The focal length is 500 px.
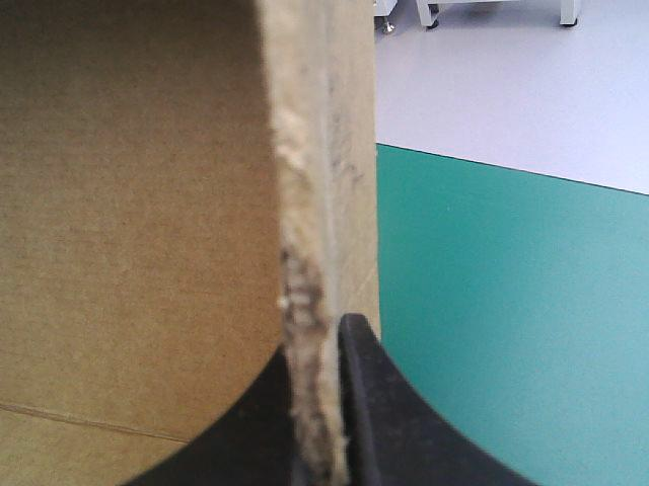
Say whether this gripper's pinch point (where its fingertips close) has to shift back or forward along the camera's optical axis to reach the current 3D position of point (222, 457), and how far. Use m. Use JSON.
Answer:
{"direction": "back", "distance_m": 0.058}

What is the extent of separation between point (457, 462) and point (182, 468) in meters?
0.034

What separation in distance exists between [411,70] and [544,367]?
1457 millimetres

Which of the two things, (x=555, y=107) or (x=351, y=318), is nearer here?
(x=351, y=318)

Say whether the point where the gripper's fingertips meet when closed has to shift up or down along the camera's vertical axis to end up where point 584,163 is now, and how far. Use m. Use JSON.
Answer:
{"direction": "up", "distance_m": 0.171}

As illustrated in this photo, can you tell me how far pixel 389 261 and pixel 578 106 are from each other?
1080mm

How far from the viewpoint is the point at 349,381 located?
9.0cm

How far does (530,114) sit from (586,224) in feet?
3.287

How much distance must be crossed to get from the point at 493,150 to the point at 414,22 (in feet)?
2.570

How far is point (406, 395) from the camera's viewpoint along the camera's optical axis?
8.4 centimetres

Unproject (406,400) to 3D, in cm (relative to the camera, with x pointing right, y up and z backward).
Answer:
(1.3, -2.9, -8.2)

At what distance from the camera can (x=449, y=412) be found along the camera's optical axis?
0.452 meters

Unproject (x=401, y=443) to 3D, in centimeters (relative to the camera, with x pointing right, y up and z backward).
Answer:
(1.1, -3.1, -6.9)

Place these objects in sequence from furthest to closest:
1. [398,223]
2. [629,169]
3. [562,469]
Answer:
[629,169]
[398,223]
[562,469]

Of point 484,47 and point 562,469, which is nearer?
point 562,469

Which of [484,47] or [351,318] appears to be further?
[484,47]

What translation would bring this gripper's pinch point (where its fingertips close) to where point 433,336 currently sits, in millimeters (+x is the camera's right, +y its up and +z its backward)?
(109, -85, -380)

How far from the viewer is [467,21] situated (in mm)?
1808

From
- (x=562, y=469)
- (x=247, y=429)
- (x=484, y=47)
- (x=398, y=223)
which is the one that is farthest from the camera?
(x=484, y=47)

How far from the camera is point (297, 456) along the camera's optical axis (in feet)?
0.215

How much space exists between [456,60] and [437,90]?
15.4cm

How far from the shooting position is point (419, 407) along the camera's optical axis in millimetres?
80

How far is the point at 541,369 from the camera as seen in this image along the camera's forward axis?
450 mm

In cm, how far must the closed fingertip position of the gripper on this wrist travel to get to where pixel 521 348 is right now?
39.9

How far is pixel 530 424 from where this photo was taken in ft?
1.396

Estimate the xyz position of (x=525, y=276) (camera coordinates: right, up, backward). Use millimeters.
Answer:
(205, -58, -509)

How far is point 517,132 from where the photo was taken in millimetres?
1403
